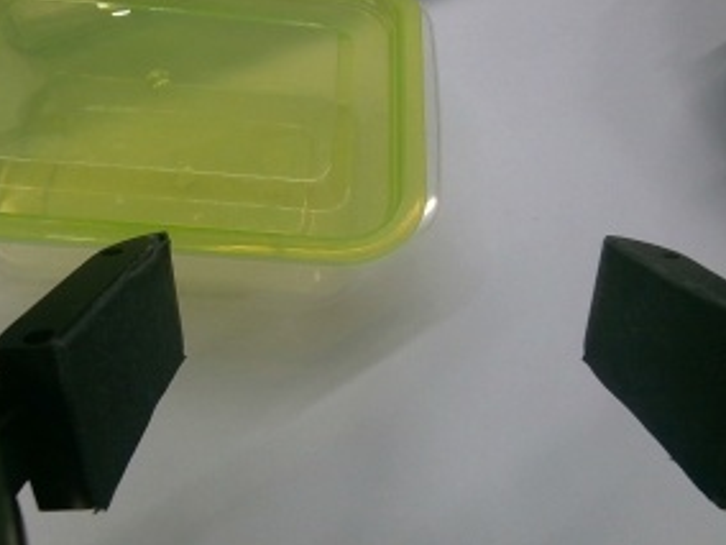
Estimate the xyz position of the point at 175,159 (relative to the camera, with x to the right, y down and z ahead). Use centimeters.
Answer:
(-6.8, -4.1, 20.0)

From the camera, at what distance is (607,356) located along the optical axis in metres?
0.103

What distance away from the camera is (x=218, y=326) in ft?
0.573

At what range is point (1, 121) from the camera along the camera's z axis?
198mm

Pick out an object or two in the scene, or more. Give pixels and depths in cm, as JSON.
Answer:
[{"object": "green container", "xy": [177, 116], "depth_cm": 20.9}]

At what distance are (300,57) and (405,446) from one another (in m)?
0.160

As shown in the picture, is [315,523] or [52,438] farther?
[315,523]

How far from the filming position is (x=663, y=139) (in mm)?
234

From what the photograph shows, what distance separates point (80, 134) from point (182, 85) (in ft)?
0.140

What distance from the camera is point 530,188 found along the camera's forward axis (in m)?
0.215

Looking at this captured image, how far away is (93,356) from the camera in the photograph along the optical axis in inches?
2.94

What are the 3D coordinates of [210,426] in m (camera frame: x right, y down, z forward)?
(-0.045, 0.045, 0.161)

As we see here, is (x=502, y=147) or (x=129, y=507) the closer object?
(x=129, y=507)

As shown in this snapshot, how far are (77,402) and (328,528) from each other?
0.102m

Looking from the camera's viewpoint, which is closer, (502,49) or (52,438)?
(52,438)

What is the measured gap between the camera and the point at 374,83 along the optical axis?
22.8 centimetres

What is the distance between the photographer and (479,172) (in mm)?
215

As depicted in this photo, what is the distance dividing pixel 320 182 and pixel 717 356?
14.8cm
